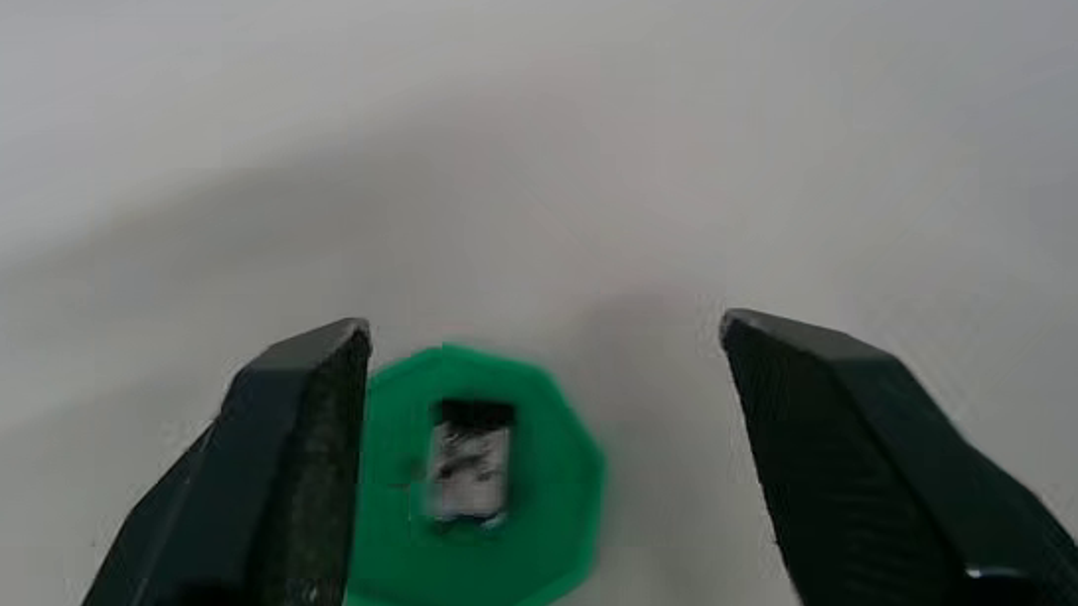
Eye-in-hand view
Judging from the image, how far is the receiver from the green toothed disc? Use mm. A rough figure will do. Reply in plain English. About 14 mm, straight-line.
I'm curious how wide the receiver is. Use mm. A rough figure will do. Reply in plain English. 13 mm, roughly.
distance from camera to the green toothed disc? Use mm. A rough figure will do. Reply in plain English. Roughly 119 mm.
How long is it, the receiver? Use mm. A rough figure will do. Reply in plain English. 20 mm.
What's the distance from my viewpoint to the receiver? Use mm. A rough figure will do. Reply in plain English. It's about 124 mm away.
